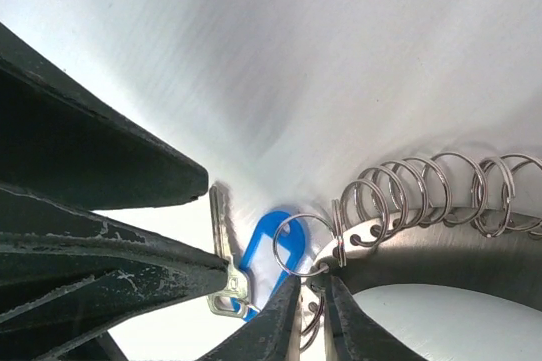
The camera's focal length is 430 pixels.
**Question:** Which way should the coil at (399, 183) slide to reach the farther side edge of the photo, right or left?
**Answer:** Left.

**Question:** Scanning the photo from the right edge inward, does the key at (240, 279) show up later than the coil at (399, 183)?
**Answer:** Yes.

